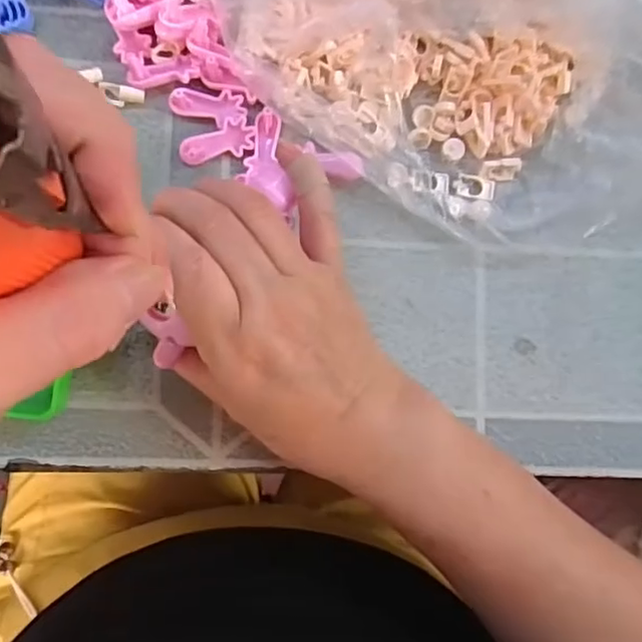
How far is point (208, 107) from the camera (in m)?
0.318
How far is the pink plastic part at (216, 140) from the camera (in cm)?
32.2
